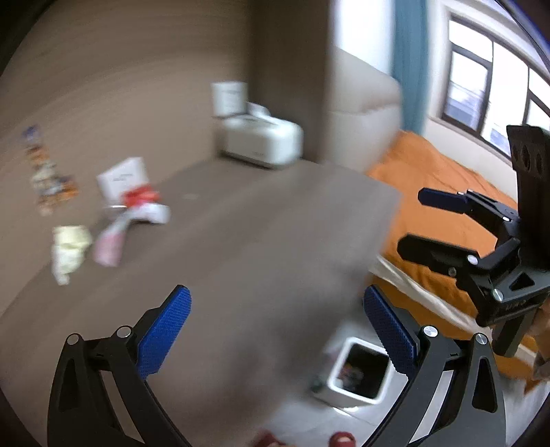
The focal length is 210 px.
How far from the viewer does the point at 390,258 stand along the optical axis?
67.3 cm

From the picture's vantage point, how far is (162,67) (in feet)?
0.861

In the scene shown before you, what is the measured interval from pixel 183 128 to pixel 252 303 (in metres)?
0.379

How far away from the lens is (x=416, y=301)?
662mm

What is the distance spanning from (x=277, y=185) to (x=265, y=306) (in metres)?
0.247

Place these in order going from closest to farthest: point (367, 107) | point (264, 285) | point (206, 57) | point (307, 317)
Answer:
point (307, 317), point (264, 285), point (206, 57), point (367, 107)

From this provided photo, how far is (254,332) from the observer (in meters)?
0.197

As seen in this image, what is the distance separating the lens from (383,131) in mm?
1013

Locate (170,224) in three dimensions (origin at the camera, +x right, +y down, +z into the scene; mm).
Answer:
(-170, -12, 312)

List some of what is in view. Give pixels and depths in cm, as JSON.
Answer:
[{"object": "small white card", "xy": [122, 176], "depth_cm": 31.1}, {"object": "white tissue box", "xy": [265, 141], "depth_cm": 40.4}, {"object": "pink wrapper", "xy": [108, 245], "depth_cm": 23.4}, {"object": "orange bed", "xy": [443, 170], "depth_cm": 116.1}, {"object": "white trash bin", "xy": [357, 374], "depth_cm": 72.0}, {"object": "brown tabletop", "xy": [258, 240], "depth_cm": 29.1}]

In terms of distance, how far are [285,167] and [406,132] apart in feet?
5.551

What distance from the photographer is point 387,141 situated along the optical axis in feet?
3.731

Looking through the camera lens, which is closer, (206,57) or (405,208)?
(206,57)

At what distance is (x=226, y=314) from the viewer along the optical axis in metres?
0.209

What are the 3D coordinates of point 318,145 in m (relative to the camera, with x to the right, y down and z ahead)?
(0.100, -0.197, 0.449)

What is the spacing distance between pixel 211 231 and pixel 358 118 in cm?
69.0

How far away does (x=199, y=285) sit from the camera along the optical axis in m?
0.234

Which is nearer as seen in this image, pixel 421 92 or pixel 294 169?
pixel 294 169
